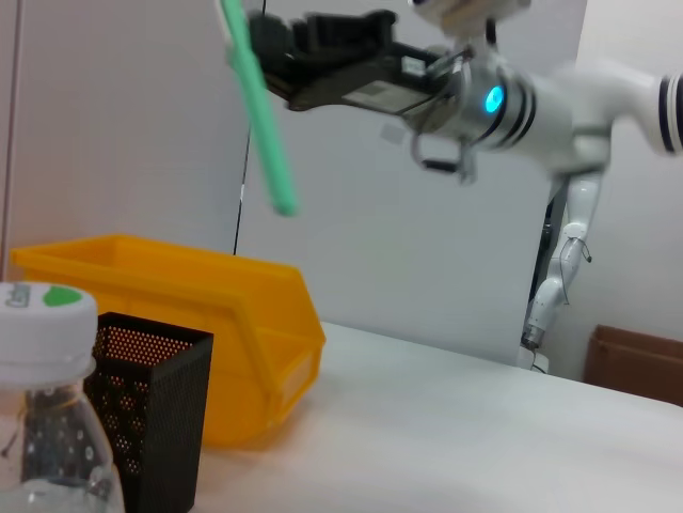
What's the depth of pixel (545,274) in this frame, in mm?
2288
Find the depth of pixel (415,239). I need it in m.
0.84
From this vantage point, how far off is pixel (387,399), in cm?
63
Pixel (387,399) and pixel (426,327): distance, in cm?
24
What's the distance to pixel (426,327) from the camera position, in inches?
33
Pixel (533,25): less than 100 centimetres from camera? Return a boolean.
true
